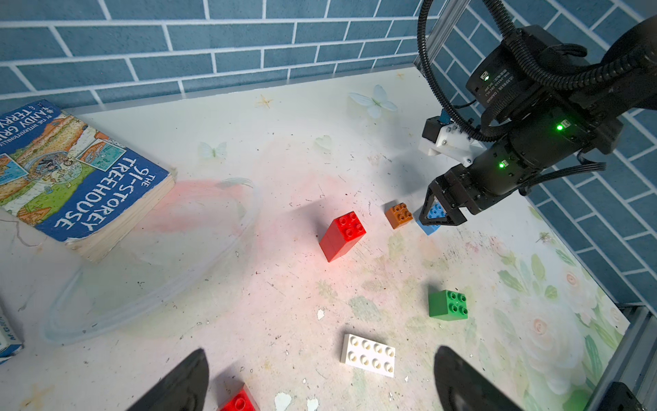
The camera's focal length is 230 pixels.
- Which way should I jog the tool to line it up with the book at column 80, row 187, left or right?
= left
- How far must the end effector move forward until its tips are level with the book at column 80, row 187, in inches?
= 7.7
